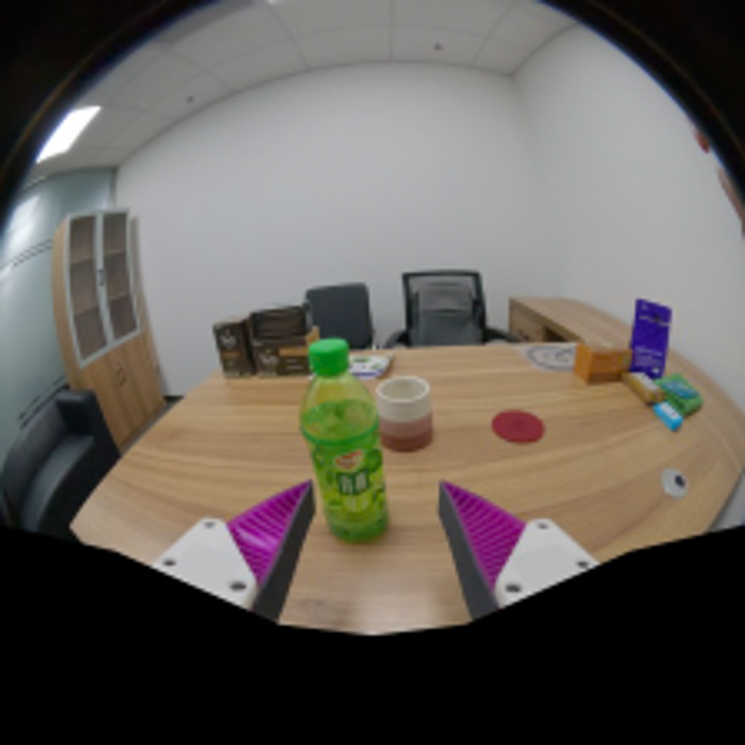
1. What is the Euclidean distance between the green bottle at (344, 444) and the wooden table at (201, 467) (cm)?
31.2 centimetres.
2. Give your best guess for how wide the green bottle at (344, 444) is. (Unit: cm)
5.3 centimetres.
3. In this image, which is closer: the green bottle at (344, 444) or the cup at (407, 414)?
The green bottle.
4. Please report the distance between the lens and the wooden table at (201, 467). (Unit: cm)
36.7 centimetres.
